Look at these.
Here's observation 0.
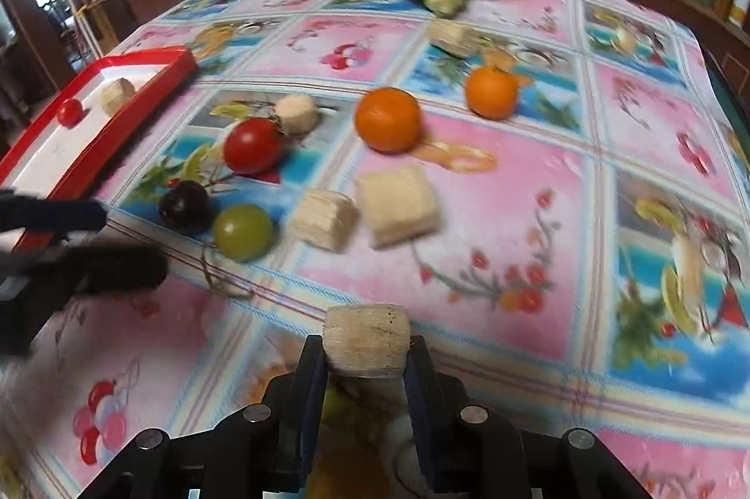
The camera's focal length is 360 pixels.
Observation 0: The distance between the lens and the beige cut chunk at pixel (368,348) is 10.7 cm.
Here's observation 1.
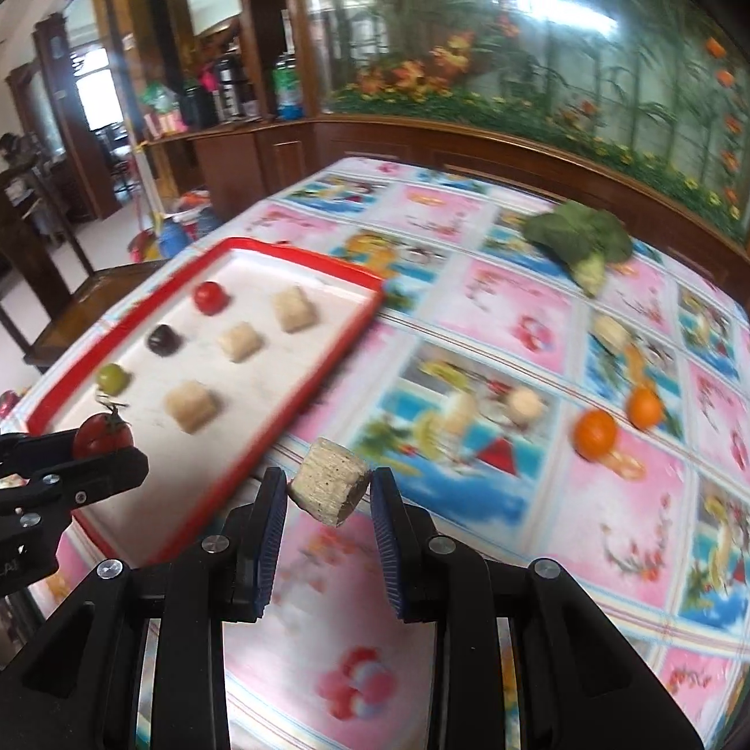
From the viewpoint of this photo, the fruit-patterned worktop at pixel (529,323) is 27.7 cm away.
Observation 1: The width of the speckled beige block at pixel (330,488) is 2.3 cm.
